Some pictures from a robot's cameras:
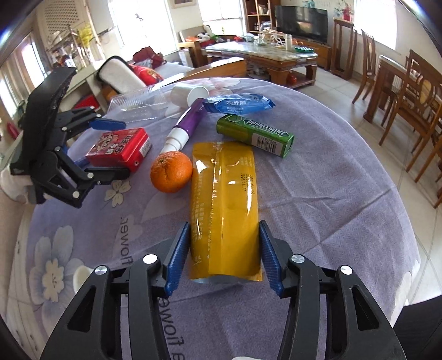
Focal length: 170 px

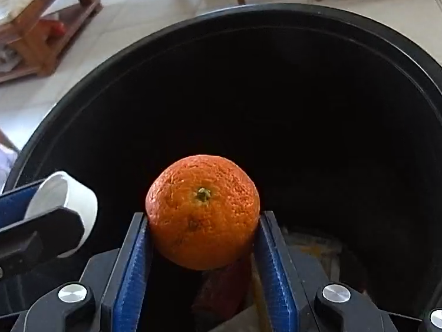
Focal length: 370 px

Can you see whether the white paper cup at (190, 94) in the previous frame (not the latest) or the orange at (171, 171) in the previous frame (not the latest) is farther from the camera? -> the white paper cup
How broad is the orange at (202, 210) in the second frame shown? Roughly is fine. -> 0.04 m
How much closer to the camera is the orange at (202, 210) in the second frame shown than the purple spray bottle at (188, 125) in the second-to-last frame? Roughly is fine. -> 0.08 m
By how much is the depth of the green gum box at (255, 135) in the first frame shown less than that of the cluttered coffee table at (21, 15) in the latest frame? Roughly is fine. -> 1.61 m
